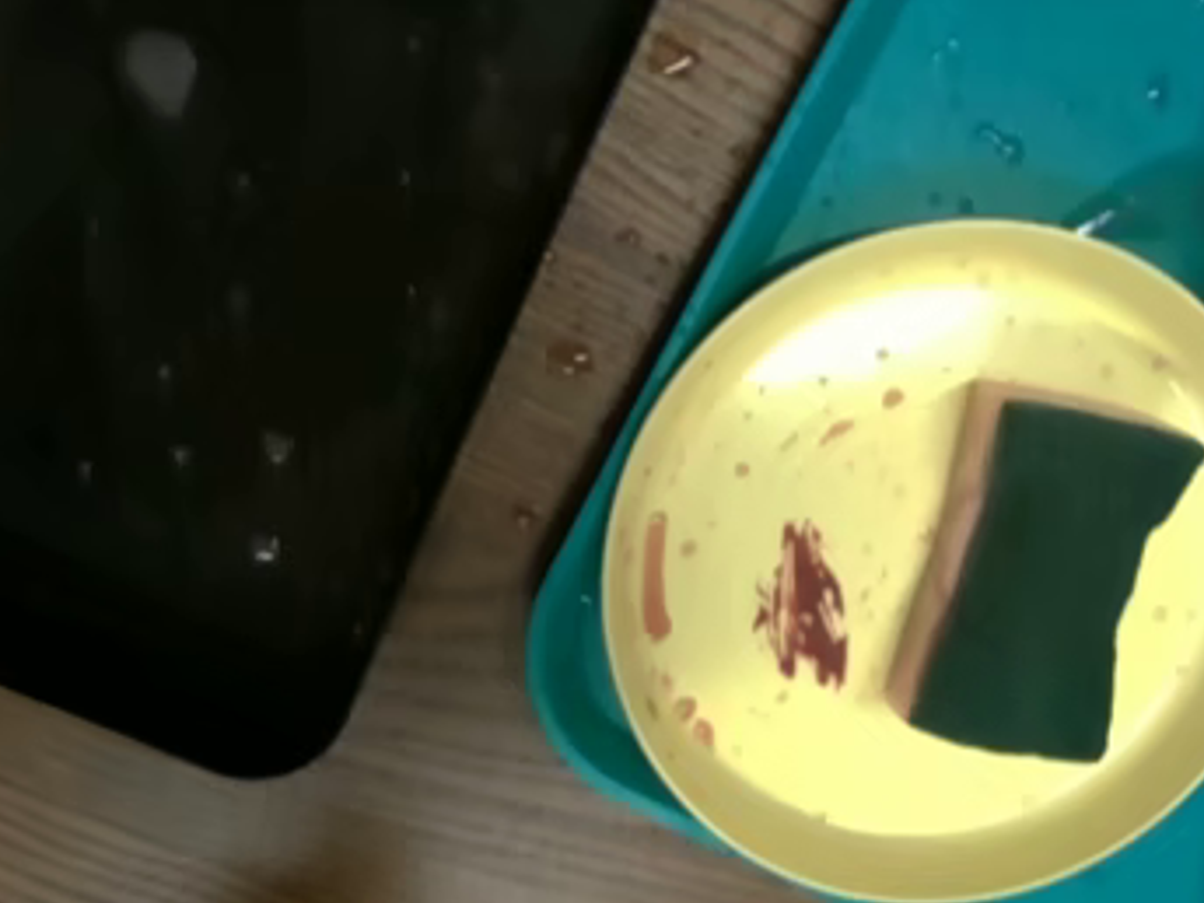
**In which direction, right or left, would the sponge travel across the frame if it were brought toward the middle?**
left

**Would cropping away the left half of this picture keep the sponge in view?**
yes

